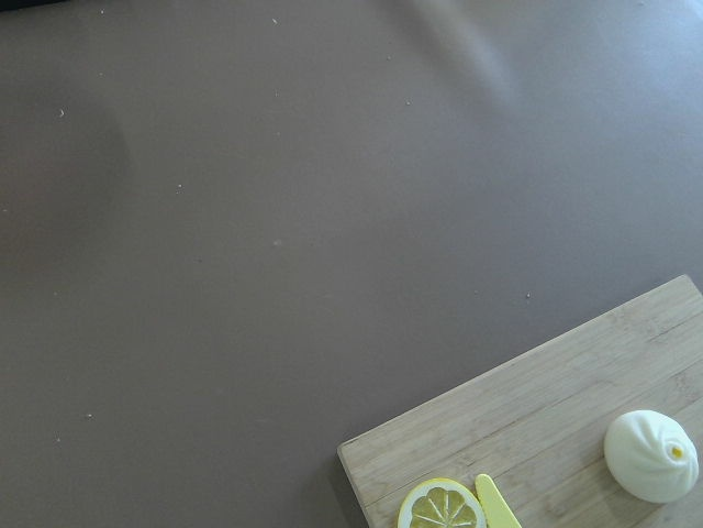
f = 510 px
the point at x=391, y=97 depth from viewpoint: 19.3 in
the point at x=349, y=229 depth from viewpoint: 16.6 in
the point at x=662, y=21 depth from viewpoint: 23.7 in
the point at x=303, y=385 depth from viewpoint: 14.4 in
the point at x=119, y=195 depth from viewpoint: 15.9 in
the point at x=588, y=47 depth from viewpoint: 22.1 in
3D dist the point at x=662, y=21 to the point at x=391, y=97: 14.7 in
